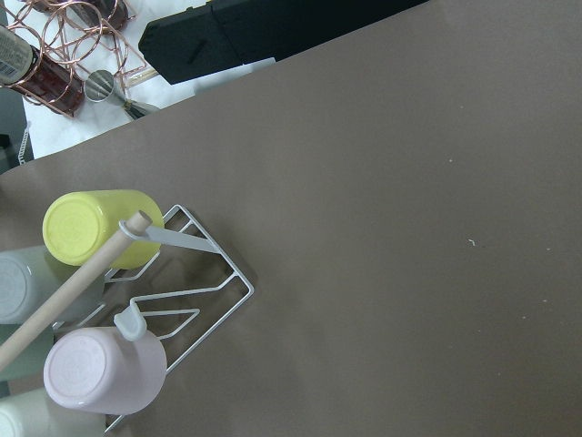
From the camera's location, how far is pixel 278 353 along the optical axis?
1.450 ft

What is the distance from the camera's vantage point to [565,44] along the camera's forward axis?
432 mm

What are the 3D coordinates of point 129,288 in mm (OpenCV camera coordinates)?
(-184, 76, 481)

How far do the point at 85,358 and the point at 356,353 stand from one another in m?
0.249

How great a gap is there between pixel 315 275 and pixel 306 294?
22 mm

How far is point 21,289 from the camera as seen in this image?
325 millimetres

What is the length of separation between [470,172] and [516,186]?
0.045m

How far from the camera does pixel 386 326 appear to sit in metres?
0.427

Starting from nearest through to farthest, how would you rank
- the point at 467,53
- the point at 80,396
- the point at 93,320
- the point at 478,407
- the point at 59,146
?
the point at 80,396
the point at 478,407
the point at 467,53
the point at 93,320
the point at 59,146

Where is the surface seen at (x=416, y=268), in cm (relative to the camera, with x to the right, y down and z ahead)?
(12.6, 4.8, 42.9)

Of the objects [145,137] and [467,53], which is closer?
[467,53]

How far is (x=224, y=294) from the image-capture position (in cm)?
46.0

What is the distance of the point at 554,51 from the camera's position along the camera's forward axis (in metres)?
0.433

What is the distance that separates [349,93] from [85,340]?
352mm

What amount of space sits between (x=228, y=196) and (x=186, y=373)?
0.198m

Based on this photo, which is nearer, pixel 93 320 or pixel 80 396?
pixel 80 396

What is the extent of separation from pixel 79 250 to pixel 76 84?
38.7cm

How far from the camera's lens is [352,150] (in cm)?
45.8

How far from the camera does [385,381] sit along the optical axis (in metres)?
0.419

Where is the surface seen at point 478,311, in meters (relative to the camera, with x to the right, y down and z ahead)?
(0.183, 0.089, 0.413)

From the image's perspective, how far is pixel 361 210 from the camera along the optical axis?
17.59 inches

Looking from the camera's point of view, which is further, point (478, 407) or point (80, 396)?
point (478, 407)

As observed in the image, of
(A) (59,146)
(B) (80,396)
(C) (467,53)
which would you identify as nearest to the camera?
(B) (80,396)
